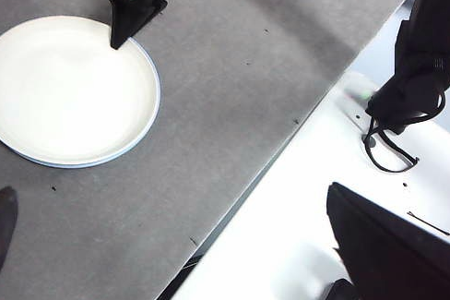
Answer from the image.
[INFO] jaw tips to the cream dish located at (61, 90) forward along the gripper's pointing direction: 37.7 centimetres
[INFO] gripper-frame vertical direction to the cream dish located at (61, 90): Down
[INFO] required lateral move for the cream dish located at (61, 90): Left
